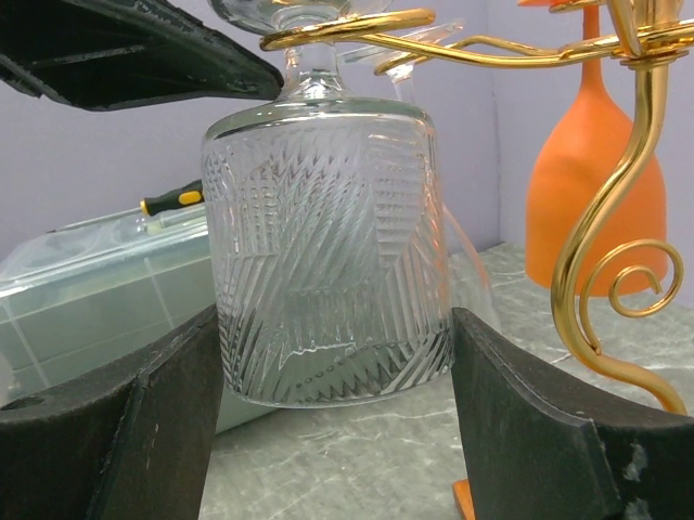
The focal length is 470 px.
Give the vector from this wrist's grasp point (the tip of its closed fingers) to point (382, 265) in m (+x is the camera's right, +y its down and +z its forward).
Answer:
(0.010, -0.017, -0.037)

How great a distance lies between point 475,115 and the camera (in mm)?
730

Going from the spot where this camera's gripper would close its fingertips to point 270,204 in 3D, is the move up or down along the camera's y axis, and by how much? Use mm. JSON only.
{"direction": "up", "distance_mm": 31}

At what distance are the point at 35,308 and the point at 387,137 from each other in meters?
0.391

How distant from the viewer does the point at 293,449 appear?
454mm

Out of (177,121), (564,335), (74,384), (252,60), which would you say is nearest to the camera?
(74,384)

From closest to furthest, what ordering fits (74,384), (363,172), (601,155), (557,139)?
(74,384)
(363,172)
(601,155)
(557,139)

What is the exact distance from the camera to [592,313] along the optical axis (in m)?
0.553

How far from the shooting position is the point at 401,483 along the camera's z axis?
392mm

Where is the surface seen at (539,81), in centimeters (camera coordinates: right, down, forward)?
(26.8, -24.8, 64.1)

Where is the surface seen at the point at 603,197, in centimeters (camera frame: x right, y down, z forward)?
(9.6, -2.3, 17.2)

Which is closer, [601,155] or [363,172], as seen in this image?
[363,172]

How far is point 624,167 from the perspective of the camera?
16.9 centimetres

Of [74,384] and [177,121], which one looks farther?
[177,121]

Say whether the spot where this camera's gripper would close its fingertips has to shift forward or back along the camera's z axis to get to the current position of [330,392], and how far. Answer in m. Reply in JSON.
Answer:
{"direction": "back", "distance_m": 0.038}

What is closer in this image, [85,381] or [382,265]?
[85,381]

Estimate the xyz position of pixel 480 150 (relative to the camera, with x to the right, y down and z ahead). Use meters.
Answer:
(0.217, -0.178, 0.754)

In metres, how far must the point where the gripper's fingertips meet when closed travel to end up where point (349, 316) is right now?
0.039

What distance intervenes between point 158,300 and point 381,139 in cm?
35.8

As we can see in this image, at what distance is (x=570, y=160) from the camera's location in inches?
10.50

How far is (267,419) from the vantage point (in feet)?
1.632

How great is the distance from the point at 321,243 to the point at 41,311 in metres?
0.377

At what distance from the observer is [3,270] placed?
16.92 inches

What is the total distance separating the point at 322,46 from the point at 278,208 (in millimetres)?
48

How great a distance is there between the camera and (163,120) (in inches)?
22.06

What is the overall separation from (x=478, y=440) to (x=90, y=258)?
39.9 centimetres

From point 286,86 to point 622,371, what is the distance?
0.181 metres
